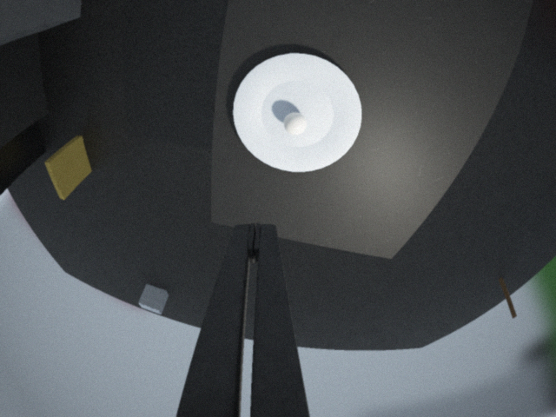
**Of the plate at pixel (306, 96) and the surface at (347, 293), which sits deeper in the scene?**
The surface at (347, 293)

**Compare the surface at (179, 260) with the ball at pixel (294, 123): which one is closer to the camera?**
The ball at pixel (294, 123)

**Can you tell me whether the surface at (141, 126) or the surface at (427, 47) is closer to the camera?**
The surface at (427, 47)

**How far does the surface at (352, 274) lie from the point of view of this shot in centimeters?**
201.3 centimetres

